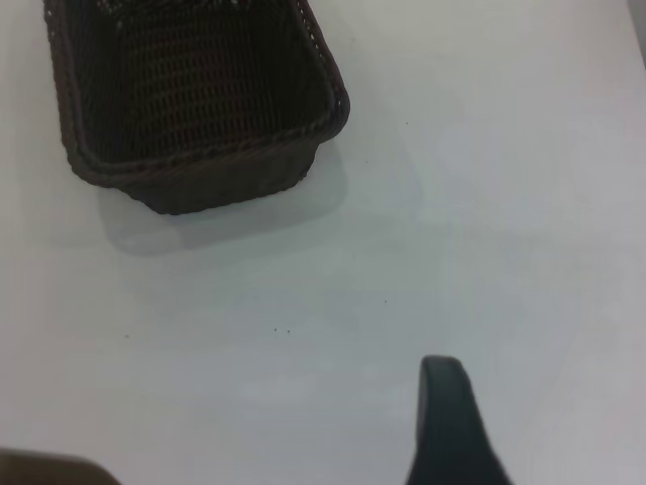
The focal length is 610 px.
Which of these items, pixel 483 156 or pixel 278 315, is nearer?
pixel 278 315

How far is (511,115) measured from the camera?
577mm

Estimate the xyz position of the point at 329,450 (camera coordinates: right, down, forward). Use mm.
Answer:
(8, 137, 418)

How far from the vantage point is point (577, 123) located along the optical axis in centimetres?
57.5

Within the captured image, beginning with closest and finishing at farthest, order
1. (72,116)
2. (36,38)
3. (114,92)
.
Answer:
(72,116) → (114,92) → (36,38)

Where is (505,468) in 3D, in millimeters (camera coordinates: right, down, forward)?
(126, 149, 417)

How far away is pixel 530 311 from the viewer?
47.7 centimetres

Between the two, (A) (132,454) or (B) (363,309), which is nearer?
(A) (132,454)

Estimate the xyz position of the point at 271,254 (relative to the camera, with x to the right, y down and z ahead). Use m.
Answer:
(-0.037, 0.005, 0.492)

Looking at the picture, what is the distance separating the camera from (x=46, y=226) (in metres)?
0.49

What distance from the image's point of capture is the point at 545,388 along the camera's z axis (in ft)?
1.46

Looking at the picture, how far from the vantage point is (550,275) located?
49.3cm

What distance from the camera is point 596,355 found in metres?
0.46

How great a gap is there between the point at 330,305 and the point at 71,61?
25.7 centimetres

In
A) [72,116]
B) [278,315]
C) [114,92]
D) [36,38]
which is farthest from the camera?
[36,38]

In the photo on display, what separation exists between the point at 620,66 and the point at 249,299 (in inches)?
17.37

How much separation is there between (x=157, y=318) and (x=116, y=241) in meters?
0.08

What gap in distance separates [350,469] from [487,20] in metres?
0.47

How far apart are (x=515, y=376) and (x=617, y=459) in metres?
0.08

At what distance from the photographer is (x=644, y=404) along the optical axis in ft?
1.46

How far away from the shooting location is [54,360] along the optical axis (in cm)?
44.1

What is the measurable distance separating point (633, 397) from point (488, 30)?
38.3 cm
